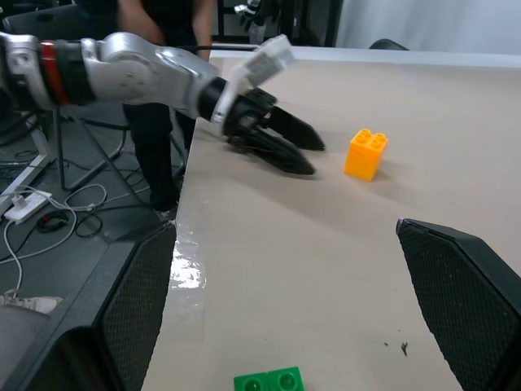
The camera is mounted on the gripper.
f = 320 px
If the yellow-orange cube near (366,146) and the green cube near (286,379) were swept rightward together in the camera's view, which of the yellow-orange cube near (366,146) or the green cube near (286,379) would be at the back, liable to be bumped from behind?
The green cube
Someone behind the camera has a finger on the green cube near (286,379). Should I tell them to slide it right or left to reach the yellow-orange cube near (366,146)?
Right
